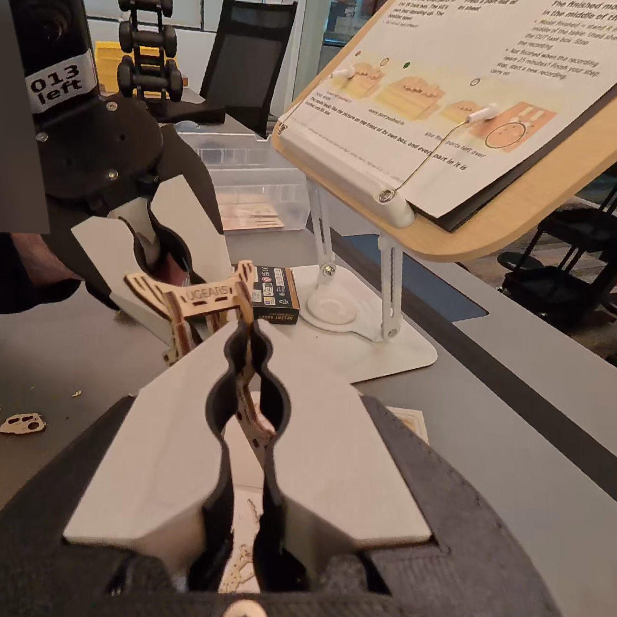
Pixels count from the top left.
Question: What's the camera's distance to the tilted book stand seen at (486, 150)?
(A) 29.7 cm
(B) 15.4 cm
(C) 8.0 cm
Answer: (A) 29.7 cm

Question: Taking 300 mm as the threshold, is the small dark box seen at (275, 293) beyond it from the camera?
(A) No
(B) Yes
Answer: (B) Yes

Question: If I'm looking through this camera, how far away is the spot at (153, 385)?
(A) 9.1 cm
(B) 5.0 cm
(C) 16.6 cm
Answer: (A) 9.1 cm

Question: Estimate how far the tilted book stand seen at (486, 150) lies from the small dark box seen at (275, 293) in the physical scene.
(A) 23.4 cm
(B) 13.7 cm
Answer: (A) 23.4 cm

